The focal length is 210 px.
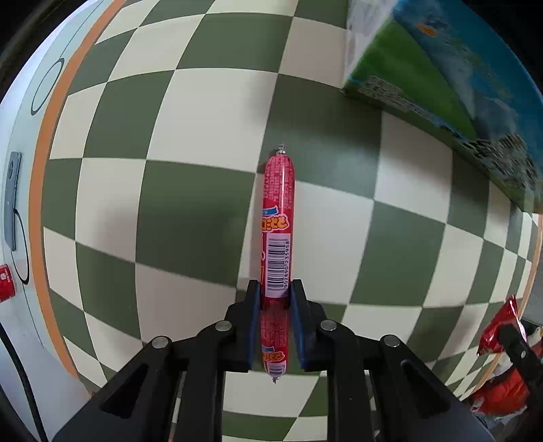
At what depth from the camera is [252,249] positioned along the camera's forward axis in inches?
5.17

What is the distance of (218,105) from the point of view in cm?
11.8

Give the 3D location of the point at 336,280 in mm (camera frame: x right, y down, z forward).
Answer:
(43, 34, 135)

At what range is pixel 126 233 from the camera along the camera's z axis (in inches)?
5.01

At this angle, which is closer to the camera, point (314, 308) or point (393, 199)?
point (314, 308)

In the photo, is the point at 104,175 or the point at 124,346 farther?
the point at 124,346

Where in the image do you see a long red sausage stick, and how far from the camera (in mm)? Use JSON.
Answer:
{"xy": [278, 218], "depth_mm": 113}

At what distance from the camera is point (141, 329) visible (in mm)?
138

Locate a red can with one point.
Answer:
[5,284]

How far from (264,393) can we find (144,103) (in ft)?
0.865

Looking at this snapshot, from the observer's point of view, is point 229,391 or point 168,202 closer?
point 168,202

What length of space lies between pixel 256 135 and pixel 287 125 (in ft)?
0.069

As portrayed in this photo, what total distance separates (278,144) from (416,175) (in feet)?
0.349

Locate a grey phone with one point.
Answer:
(11, 201)

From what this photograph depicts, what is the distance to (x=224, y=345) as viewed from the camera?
0.072m

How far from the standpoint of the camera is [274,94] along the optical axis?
0.118 m

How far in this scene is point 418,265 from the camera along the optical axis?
13.6 centimetres

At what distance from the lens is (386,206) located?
12.9 centimetres

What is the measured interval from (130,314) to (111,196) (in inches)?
3.88

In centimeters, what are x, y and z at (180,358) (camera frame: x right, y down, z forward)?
(-3.7, 5.0, 6.5)
